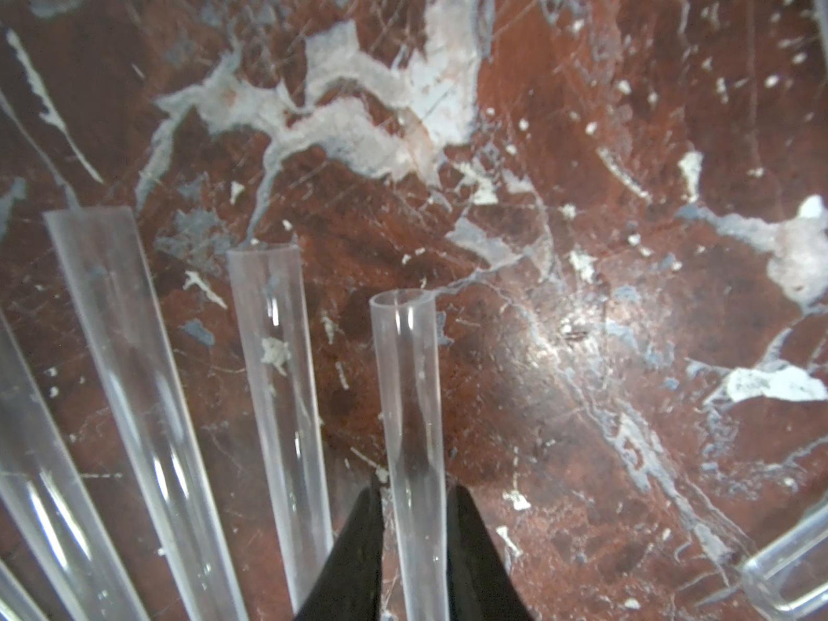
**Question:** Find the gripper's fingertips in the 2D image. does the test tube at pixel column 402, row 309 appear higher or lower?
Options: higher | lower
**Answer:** higher

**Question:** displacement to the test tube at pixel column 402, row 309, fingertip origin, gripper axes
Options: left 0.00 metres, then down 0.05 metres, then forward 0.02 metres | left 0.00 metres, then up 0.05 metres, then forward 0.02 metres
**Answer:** left 0.00 metres, then up 0.05 metres, then forward 0.02 metres

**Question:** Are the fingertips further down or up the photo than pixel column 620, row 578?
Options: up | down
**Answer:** up

